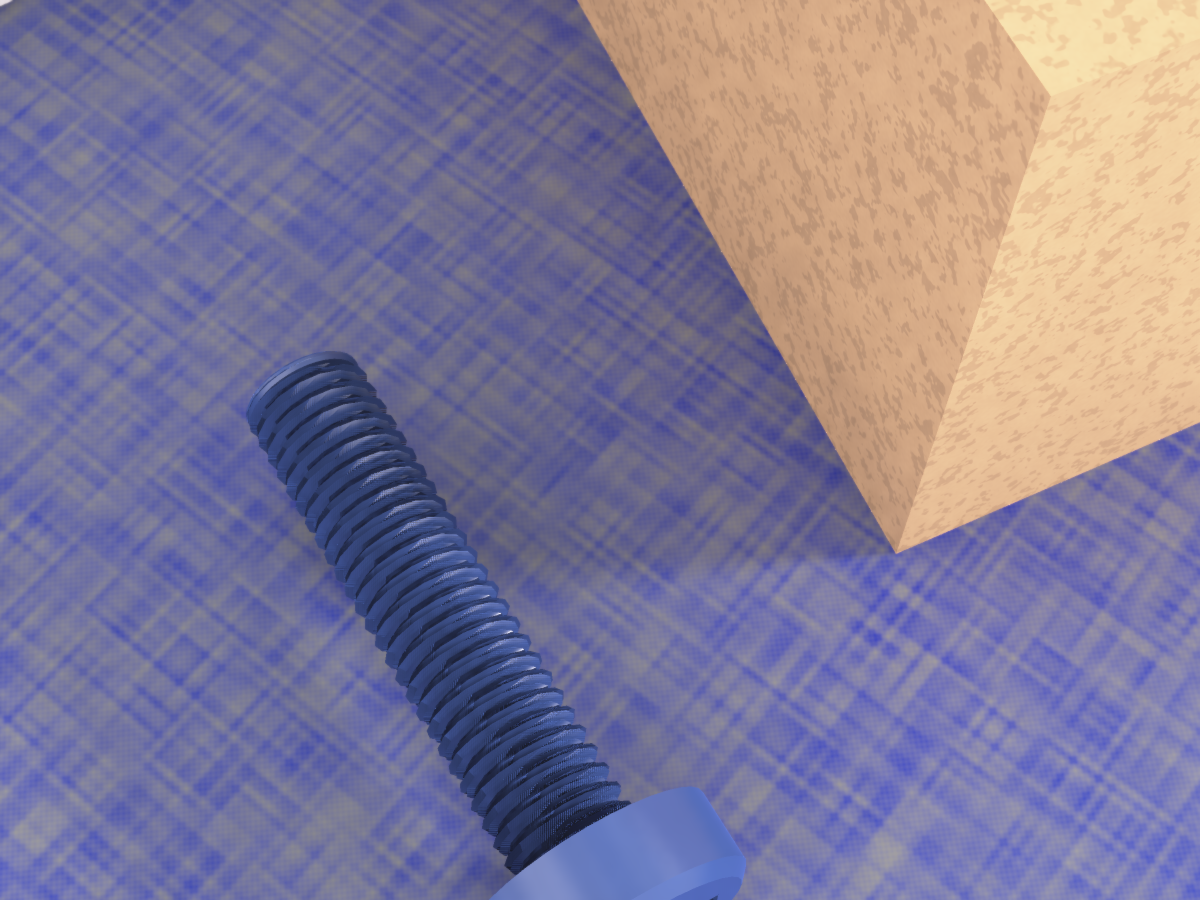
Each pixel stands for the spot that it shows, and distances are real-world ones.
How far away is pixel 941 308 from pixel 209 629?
126 mm

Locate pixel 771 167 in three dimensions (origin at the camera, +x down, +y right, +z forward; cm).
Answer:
(-4.3, 2.6, 30.8)

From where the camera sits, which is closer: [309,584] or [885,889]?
[885,889]

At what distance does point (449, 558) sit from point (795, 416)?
0.070 metres

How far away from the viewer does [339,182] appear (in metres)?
0.354

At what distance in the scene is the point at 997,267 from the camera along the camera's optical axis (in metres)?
0.247

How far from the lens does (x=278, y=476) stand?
308 millimetres

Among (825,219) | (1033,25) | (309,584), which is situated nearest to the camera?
(1033,25)

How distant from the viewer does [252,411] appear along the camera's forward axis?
308 mm

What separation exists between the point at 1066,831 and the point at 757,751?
47mm

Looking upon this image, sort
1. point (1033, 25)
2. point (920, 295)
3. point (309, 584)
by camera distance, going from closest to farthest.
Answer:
1. point (1033, 25)
2. point (920, 295)
3. point (309, 584)

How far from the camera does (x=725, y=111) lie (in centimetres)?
31.8

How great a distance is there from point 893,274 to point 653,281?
75mm

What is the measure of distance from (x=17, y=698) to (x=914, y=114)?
163 millimetres

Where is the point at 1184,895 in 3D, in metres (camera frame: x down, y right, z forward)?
(0.066, 0.086, 0.298)

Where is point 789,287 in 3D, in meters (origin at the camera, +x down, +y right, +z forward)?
(-0.026, 0.030, 0.322)

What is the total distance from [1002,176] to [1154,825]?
0.385 feet

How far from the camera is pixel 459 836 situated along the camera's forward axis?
0.302 metres

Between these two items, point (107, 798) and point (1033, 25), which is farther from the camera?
point (107, 798)

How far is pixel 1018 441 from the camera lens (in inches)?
11.95

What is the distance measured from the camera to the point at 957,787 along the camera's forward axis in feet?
1.003

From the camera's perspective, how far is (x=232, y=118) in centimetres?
36.0
